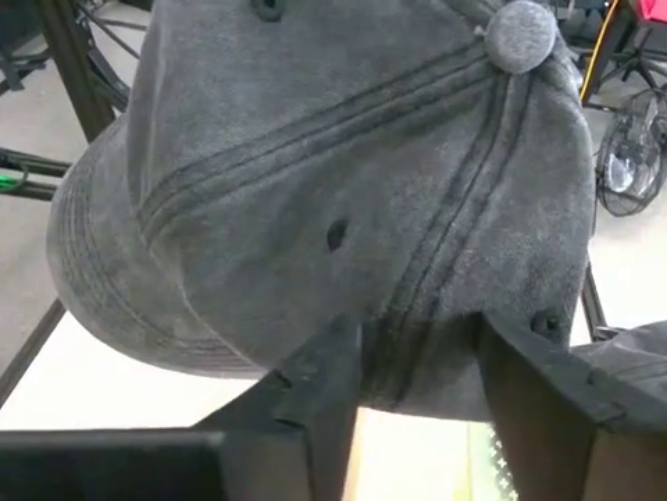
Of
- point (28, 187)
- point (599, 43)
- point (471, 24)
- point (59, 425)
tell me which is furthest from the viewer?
point (599, 43)

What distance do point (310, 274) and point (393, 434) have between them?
47.3cm

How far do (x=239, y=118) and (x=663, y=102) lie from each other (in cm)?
235.8

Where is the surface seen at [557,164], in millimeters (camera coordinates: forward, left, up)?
(99, -52, 20)

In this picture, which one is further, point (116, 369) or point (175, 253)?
point (116, 369)

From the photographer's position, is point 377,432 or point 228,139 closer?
point 228,139

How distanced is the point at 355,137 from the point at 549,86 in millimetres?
45

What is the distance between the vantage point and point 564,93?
9.6cm

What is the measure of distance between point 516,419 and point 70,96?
0.66 m

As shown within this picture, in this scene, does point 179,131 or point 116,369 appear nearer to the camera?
point 179,131

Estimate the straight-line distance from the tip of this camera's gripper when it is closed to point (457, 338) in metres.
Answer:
0.009

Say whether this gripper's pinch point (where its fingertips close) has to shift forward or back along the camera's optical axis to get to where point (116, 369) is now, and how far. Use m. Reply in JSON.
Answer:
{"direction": "forward", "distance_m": 0.466}

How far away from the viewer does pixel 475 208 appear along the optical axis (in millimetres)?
102

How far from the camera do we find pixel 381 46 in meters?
0.10

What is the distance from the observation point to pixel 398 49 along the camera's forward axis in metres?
0.10

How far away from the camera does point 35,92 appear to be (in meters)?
2.52

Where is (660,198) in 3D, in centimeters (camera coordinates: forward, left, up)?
(223.8, -176.1, 28.1)

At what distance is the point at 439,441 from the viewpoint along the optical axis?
0.52 metres

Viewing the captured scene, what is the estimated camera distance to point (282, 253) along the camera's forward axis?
113 millimetres

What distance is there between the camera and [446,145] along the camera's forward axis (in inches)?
4.05

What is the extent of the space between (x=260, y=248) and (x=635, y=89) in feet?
12.04

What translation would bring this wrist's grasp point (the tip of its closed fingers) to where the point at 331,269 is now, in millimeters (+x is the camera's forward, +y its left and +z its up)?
(5, 23, 14)

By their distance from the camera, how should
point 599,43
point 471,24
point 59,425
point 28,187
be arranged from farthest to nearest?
point 599,43 → point 28,187 → point 59,425 → point 471,24

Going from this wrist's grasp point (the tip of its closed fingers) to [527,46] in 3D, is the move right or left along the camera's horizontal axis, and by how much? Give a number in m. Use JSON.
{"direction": "right", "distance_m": 0.020}

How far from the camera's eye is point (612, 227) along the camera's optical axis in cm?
205.9

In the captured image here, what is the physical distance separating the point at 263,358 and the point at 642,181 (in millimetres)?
2346

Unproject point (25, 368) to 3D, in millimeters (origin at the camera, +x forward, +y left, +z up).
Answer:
(571, 362, -139)
